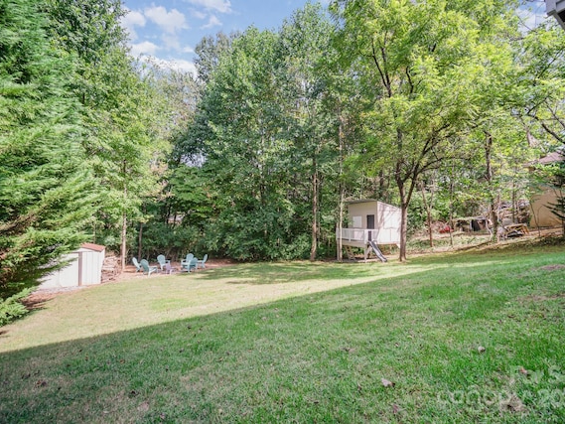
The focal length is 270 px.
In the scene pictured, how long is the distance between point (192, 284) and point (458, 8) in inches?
649

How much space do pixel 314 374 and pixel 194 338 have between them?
2.45m

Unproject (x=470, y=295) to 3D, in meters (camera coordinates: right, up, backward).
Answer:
(3.18, -1.41, -4.45)

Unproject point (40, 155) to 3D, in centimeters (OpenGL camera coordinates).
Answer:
(-519, 122, -611)

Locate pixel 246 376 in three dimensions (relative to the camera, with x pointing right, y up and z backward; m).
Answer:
(-0.39, -1.83, -3.04)

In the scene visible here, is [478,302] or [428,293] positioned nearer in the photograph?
[478,302]

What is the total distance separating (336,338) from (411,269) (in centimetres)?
747

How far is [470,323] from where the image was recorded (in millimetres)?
3365

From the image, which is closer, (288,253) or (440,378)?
(440,378)

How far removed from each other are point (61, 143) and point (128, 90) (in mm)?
8955

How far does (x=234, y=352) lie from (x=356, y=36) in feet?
45.4

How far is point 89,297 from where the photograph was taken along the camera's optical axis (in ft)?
29.3

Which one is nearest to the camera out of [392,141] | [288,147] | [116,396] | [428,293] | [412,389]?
[412,389]

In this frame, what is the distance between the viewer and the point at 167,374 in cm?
335

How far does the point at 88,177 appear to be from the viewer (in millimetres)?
7456

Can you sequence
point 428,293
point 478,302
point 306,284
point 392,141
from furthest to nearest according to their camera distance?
1. point 392,141
2. point 306,284
3. point 428,293
4. point 478,302

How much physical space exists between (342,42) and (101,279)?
51.6ft

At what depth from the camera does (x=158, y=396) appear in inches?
114

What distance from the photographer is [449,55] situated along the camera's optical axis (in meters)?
11.4

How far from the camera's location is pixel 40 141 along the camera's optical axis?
19.4ft

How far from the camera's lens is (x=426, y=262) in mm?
11617

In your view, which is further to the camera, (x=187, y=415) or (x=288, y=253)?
(x=288, y=253)

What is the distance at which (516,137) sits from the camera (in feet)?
39.5
